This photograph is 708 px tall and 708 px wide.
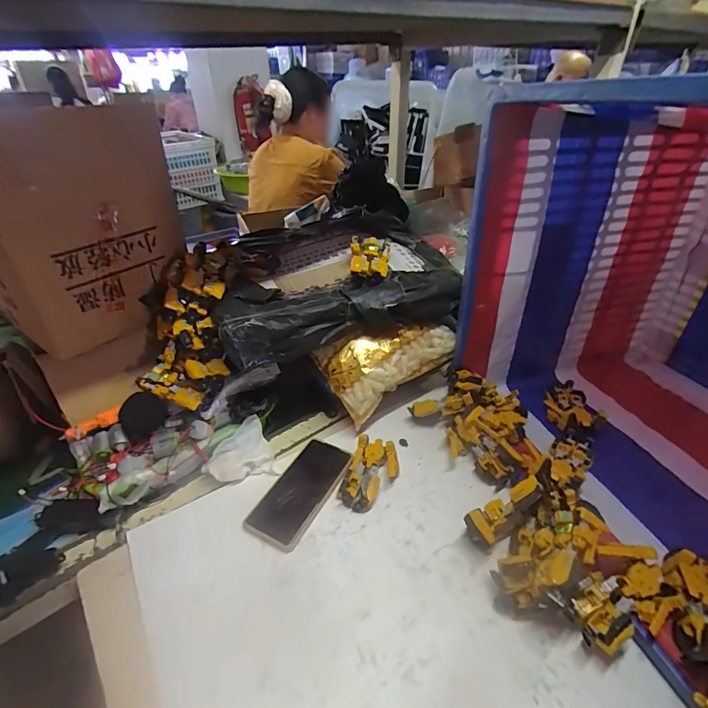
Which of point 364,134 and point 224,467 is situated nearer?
point 224,467

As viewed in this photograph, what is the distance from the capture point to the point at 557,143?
0.505m

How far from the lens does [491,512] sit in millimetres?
451

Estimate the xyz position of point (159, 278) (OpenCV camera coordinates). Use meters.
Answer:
(-0.279, -0.108, 0.570)

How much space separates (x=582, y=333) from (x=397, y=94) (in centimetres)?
100.9

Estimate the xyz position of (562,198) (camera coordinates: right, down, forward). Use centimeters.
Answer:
(28.7, -21.4, 54.6)

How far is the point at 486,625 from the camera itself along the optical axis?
420 millimetres

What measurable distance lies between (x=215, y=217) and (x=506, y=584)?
8.403 feet

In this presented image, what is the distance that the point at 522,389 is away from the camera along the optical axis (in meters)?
0.712

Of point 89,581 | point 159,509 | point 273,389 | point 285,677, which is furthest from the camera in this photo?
point 273,389

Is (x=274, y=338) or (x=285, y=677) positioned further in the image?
(x=274, y=338)

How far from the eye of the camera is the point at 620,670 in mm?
386

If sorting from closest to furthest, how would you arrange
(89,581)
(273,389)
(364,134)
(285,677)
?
(285,677) < (89,581) < (273,389) < (364,134)

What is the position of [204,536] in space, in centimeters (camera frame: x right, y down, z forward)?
(-18.6, 22.8, 49.6)

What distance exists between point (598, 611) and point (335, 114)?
6.470 feet

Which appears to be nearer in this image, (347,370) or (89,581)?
(89,581)

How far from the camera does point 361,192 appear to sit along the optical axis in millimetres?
902

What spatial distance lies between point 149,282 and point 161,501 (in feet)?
0.993

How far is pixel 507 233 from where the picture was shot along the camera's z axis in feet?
1.824

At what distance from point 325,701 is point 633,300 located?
727 millimetres

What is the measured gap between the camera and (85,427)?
1.737 ft

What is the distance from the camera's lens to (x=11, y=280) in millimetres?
443

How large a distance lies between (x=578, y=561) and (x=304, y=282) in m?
0.489
